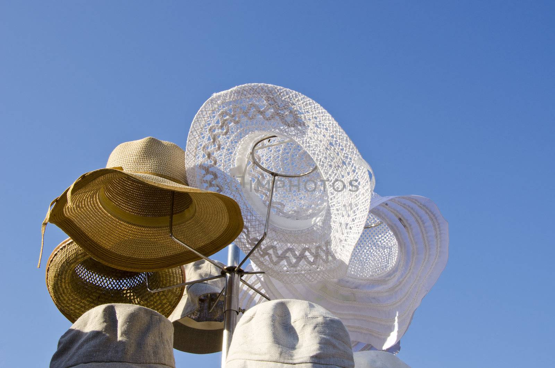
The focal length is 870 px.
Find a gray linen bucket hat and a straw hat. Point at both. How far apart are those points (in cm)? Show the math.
Gray linen bucket hat: at (199, 313), depth ≈ 191.2 cm
Straw hat: at (144, 210), depth ≈ 169.9 cm
Difference in the image plane ≈ 24.7 cm
Depth difference = 191.2 - 169.9 = 21.3 cm
Total distance = √(difference in the image plane² + depth difference²) = √(24.7² + 21.3²) = 32.6 cm
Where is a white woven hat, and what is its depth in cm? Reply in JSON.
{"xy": [381, 271], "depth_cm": 195.0}
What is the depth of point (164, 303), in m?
1.77
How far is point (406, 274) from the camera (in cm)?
190.3
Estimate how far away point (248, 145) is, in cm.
172.9
